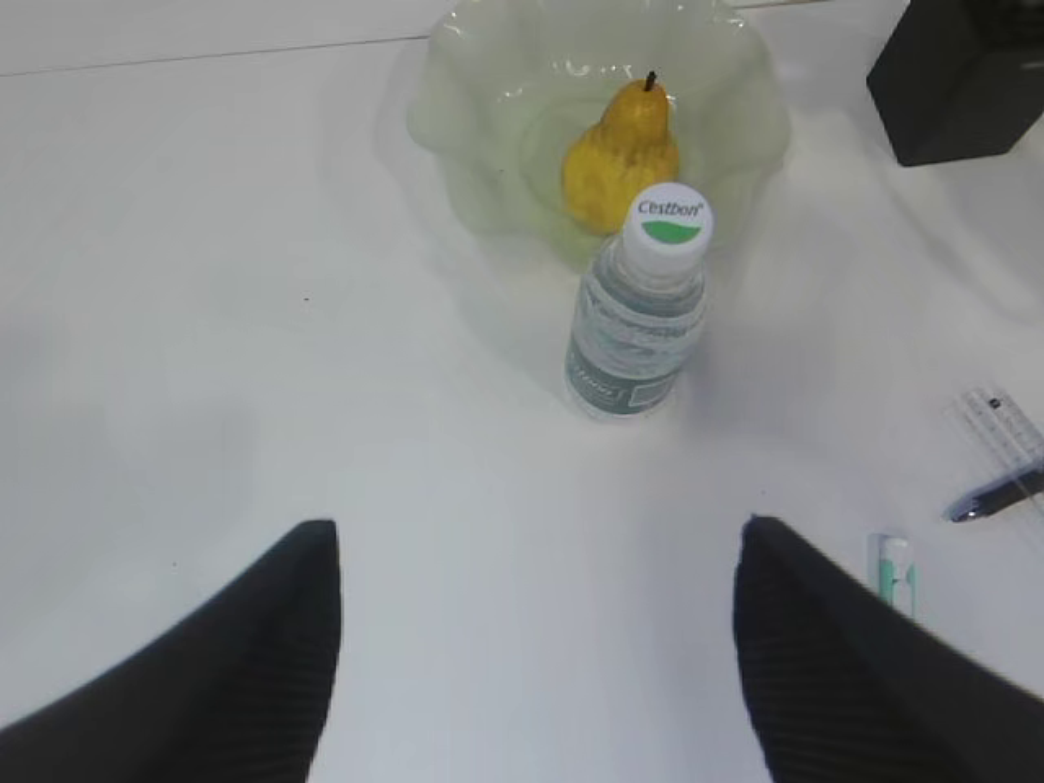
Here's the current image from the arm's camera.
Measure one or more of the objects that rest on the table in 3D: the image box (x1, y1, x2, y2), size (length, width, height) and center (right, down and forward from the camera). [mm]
- clear plastic water bottle: [566, 183, 713, 418]; [47, 44, 181]; [50, -23, 376] mm

